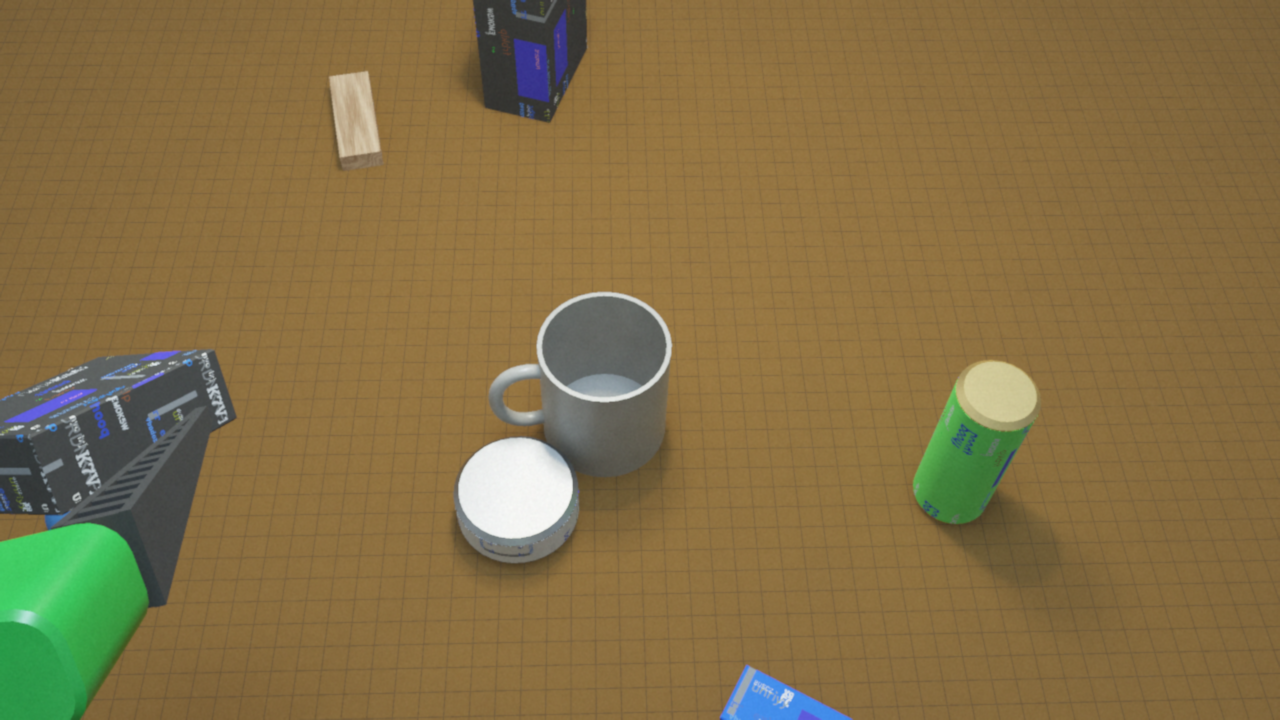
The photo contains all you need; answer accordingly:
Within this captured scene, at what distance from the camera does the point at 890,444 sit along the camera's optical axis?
860mm

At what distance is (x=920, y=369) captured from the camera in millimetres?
899

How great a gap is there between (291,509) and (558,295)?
0.264 metres

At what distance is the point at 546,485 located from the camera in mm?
794

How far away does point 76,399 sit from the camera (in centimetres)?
41.2

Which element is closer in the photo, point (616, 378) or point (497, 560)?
point (497, 560)

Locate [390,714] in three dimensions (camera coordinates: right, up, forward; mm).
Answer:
(-158, -224, 737)

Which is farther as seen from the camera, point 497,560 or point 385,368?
point 385,368

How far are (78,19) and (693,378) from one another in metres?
0.704

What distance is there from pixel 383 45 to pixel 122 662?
60.9 cm

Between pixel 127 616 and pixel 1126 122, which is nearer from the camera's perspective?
pixel 127 616

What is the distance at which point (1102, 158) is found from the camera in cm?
103.5

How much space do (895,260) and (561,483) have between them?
1.162 feet

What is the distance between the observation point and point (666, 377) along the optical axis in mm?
786

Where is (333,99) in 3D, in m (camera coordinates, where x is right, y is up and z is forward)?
(-0.271, 0.231, 1.031)

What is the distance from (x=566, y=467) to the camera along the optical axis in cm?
80.3

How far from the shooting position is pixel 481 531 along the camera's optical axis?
30.49 inches
